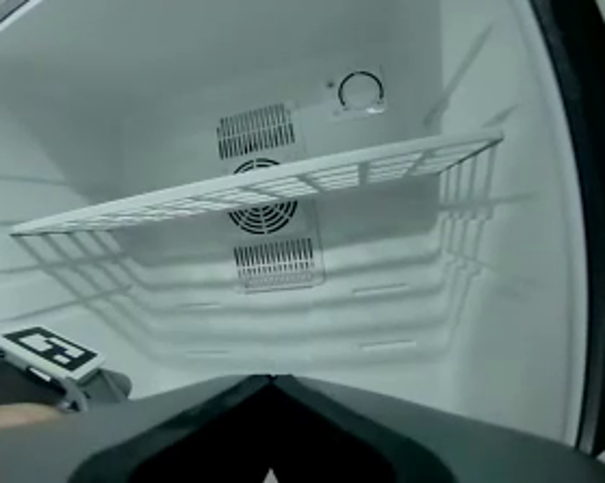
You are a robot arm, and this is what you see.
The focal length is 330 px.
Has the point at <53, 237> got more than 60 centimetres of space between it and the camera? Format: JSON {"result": false}
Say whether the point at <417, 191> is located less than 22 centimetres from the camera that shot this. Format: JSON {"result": false}
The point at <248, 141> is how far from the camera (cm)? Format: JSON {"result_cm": 34.2}
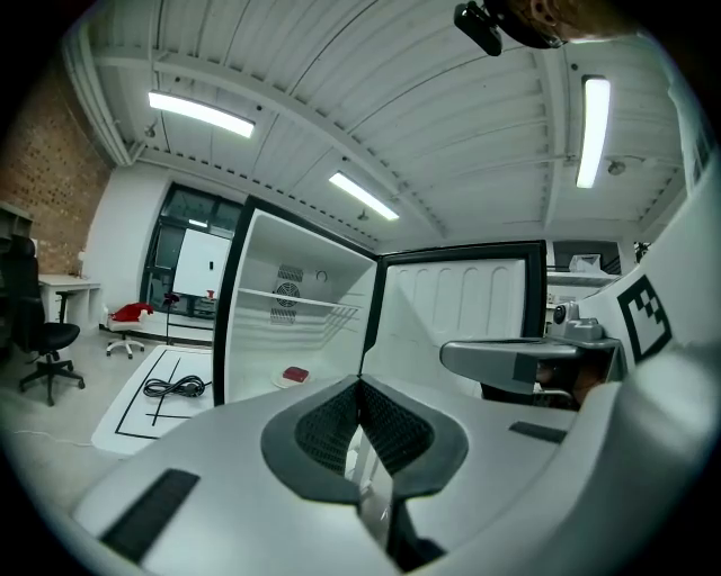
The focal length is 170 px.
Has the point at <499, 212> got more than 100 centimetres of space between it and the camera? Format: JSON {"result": true}
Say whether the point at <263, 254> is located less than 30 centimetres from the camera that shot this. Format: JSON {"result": false}
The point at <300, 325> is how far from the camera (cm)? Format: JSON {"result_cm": 59.0}
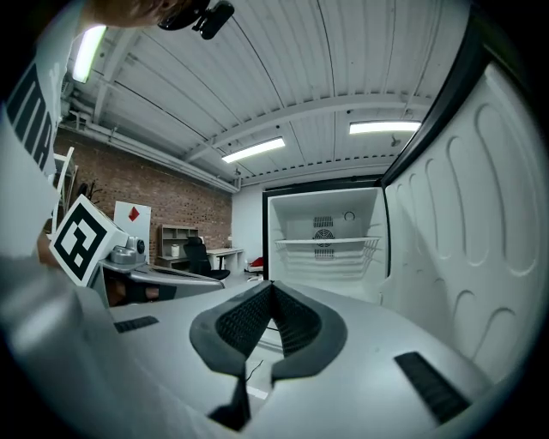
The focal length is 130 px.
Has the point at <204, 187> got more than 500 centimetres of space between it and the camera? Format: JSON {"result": false}
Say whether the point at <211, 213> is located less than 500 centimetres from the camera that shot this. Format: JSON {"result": true}
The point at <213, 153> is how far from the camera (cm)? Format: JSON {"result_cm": 246.8}
